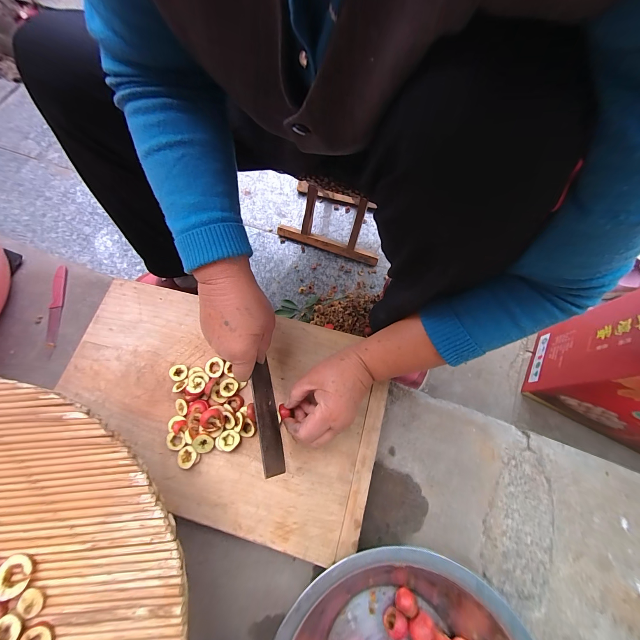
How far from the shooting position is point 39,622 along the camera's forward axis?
0.232m

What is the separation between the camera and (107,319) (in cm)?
43.3

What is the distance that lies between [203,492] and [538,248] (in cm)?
43.6

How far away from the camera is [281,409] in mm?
361

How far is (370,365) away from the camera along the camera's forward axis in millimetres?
329

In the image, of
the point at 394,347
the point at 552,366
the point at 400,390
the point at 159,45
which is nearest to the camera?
the point at 159,45

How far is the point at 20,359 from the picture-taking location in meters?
0.448

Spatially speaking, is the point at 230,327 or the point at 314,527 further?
the point at 314,527

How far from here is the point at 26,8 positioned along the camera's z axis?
4.065 feet

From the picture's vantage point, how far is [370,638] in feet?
1.062

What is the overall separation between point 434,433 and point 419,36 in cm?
41.5

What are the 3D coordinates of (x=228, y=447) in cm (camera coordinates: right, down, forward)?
(-11.9, 16.5, 35.8)

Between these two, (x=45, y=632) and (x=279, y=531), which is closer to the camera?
(x=45, y=632)

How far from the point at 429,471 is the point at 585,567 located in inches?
8.26

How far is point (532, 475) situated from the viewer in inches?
14.86

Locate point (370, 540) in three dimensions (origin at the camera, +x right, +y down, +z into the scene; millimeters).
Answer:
(65, 283, 355)

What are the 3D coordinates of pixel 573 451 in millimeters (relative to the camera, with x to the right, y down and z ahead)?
(354, 184, 386)

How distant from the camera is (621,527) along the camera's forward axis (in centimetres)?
36.1

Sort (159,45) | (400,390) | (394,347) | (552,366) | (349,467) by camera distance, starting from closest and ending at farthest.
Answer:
1. (159,45)
2. (394,347)
3. (349,467)
4. (400,390)
5. (552,366)

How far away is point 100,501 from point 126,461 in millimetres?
37

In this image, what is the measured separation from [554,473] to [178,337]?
0.566 metres

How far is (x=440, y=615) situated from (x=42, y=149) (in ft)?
5.114
